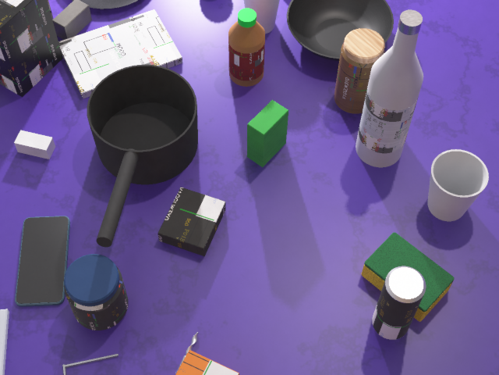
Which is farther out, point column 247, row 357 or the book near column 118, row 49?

The book near column 118, row 49.

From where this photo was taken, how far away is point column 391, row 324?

111.8 cm.

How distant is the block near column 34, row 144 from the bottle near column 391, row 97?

56.7 cm.

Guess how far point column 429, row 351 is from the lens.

115.6 cm.

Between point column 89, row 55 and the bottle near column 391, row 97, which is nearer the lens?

The bottle near column 391, row 97.

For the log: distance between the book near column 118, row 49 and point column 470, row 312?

73.3 cm.

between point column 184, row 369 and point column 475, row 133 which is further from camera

Point column 475, row 133.

